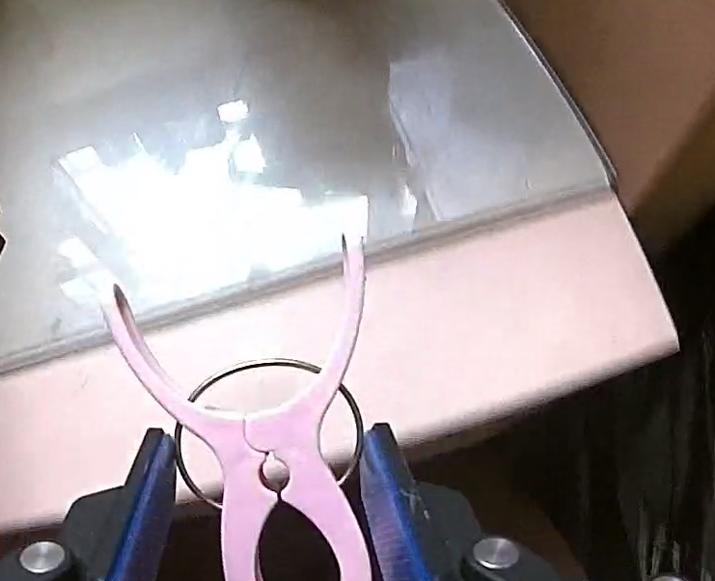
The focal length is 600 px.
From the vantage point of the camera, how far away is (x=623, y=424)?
432 mm

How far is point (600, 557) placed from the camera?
478 millimetres

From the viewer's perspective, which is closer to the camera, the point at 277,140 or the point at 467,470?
the point at 277,140

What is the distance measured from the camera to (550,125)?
32.8cm

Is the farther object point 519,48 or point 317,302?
point 519,48

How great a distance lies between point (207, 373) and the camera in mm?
277

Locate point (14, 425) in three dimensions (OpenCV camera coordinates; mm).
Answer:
(-175, 70, 265)

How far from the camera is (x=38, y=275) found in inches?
11.49

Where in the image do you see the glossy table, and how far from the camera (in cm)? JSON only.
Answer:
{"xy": [267, 145], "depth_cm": 32.1}

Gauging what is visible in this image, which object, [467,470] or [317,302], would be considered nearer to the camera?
[317,302]

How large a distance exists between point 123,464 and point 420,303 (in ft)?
0.541

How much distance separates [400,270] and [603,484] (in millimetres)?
304

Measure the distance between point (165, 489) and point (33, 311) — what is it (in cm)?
22.8

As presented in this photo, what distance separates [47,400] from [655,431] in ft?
1.339

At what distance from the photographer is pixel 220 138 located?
1.058 feet

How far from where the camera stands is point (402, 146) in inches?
12.62

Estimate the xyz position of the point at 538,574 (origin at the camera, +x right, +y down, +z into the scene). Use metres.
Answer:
(0.027, 0.040, 0.075)

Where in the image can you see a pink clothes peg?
[287, 531]

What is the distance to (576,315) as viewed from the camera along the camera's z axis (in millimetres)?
292
